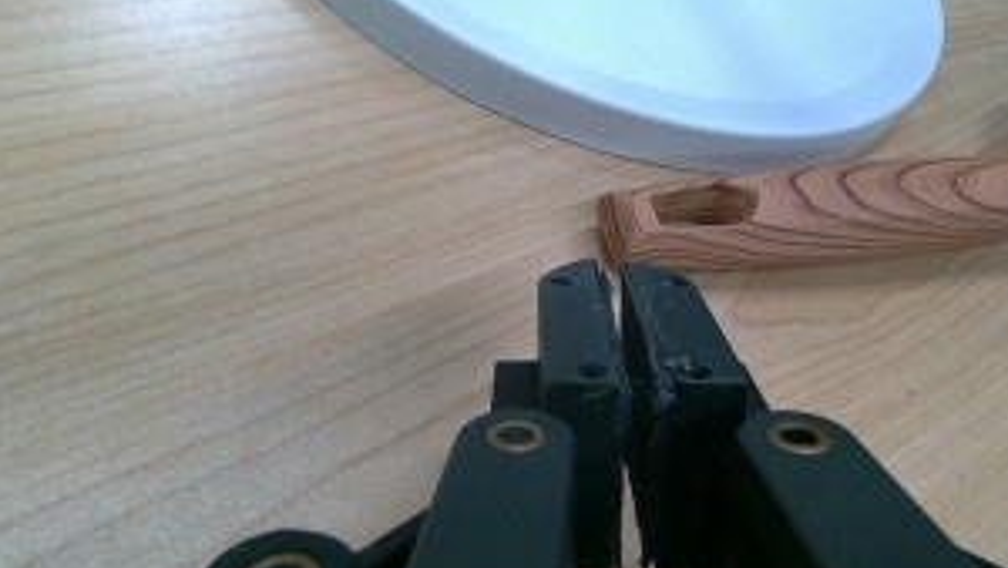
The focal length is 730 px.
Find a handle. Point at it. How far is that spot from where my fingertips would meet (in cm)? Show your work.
Where the fingertips would meet: at (603, 325), depth ≈ 11.2 cm
Handle: at (838, 213), depth ≈ 14.9 cm
Forward = object depth − fingertip depth = 14.9 − 11.2 = 3.7 cm
Right of the fingertips ≈ 5.1 cm
Down from the fingertips ≈ -2.2 cm
Straight-line distance = √(forward² + right² + down²) = √(3.7² + 5.1² + (-2.2)²) = 6.7 cm
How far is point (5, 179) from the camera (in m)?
0.11
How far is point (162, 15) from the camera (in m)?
0.14
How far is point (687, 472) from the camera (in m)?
0.08
